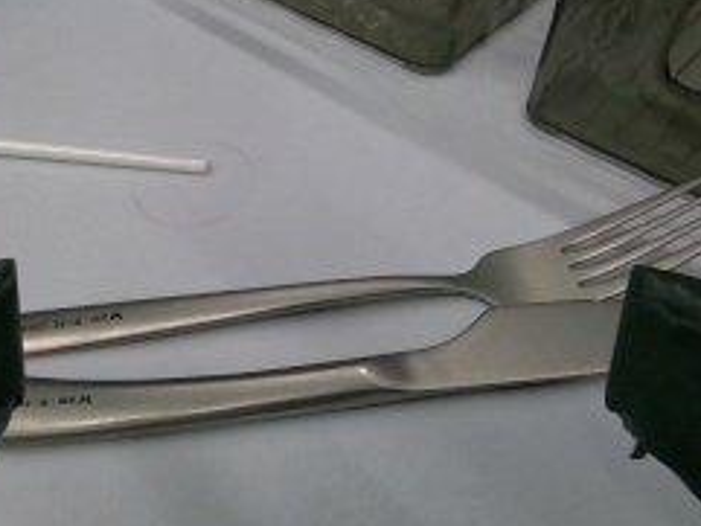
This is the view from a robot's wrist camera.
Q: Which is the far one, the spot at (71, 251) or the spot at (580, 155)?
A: spot at (580, 155)
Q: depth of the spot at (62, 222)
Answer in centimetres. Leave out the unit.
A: 18.5
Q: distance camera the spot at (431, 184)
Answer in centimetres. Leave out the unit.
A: 19.9
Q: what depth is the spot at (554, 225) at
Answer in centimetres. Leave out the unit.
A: 19.1
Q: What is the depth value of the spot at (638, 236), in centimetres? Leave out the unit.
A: 18.9
